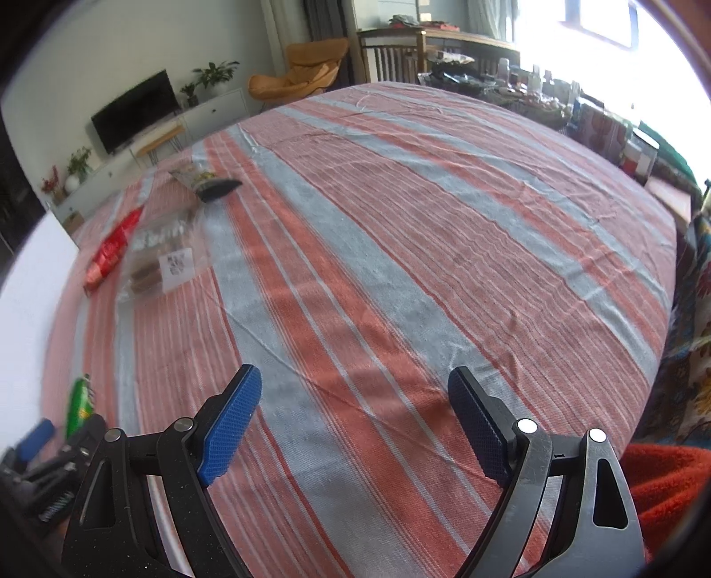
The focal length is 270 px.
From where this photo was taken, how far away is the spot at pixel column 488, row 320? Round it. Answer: Close to 13 cm.
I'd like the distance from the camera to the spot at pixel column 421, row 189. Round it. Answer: Close to 21 cm.
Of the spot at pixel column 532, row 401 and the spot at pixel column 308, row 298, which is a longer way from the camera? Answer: The spot at pixel column 308, row 298, I'd say.
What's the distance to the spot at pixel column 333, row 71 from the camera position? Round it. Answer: Somewhere near 143 cm.
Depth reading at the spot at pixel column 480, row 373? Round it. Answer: Approximately 12 cm.
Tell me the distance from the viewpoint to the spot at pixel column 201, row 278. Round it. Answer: That's 18 cm.
